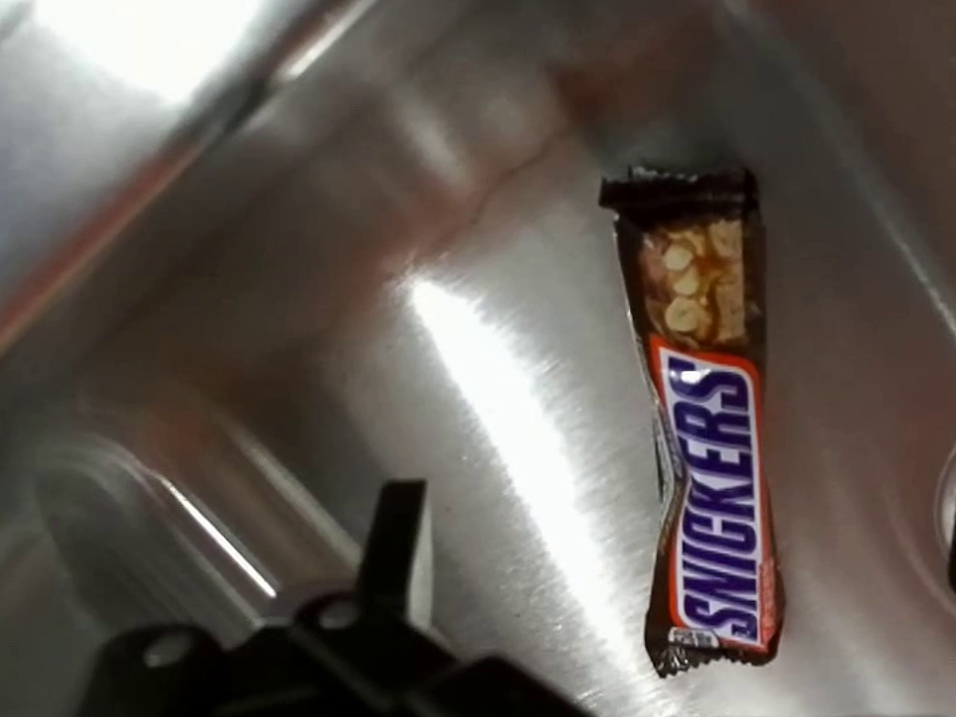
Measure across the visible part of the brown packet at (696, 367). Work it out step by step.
Actual span: about 12.0 cm
Opposite edges: (677, 174), (725, 657)
Span in the image = sqrt((725 - 677)^2 + (657 - 174)^2) = 485 px
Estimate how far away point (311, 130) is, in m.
0.23
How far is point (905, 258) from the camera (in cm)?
22.6
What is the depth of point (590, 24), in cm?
21.6
